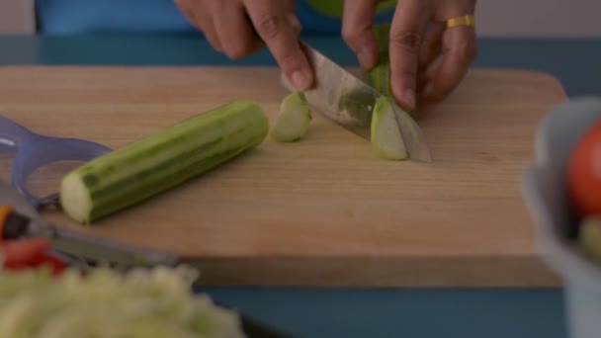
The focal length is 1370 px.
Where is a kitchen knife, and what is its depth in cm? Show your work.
Location: (355, 104)
Edges: (282, 76), (430, 155)
Span in pixels = √((430 − 282)² + (155 − 76)²) = 168 px
Physical span ≈ 11.7 cm
Depth = focal length × physical span / span in pixels = 1370 × 11.7 / 168 = 95.4 cm
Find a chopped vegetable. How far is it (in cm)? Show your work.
Location: (161, 161)
Edges: (62, 205), (266, 116)
Span in pixels = √((266 − 62)² + (205 − 116)²) = 223 px
Physical span ≈ 13.7 cm
Depth = focal length × physical span / span in pixels = 1370 × 13.7 / 223 = 84.2 cm
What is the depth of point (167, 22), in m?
1.167
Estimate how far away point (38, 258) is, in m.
0.682
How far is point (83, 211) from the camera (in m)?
0.811
